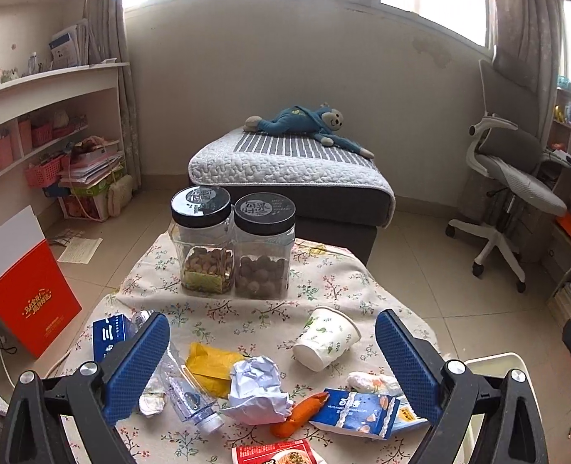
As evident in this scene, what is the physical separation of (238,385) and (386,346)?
241mm

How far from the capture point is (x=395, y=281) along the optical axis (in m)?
0.880

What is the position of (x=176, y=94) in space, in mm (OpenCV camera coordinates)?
(-521, -682, 1044)

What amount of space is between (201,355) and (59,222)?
52.13 inches

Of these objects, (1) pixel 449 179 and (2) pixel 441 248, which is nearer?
(2) pixel 441 248

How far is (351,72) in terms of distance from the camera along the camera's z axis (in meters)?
0.989

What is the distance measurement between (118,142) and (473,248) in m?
1.912

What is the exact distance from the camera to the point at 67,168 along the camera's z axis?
857 mm

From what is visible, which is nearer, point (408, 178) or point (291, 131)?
point (291, 131)

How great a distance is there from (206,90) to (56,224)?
1073 millimetres

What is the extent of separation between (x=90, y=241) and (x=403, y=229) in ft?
5.053

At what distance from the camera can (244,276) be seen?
0.406 m

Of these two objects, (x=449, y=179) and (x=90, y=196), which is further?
(x=449, y=179)

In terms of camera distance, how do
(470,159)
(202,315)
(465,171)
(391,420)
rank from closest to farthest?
(391,420)
(202,315)
(470,159)
(465,171)

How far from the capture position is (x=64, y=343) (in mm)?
515

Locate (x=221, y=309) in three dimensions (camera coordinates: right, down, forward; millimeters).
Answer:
(-106, 129, 404)

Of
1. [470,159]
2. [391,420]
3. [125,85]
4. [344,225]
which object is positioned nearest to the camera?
[391,420]

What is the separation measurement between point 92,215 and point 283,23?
4.194ft

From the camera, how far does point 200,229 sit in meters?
0.353

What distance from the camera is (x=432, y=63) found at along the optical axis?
0.909m

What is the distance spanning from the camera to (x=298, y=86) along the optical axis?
1041mm

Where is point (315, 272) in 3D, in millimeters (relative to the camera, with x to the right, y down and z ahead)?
(59, 80, 500)

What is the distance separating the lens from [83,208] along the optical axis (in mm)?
953
